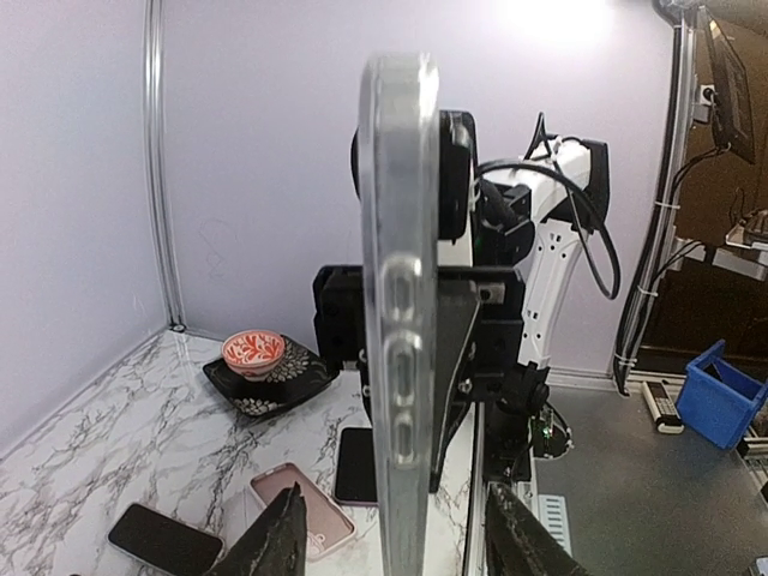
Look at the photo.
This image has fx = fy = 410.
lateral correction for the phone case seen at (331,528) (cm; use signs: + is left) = 7.3
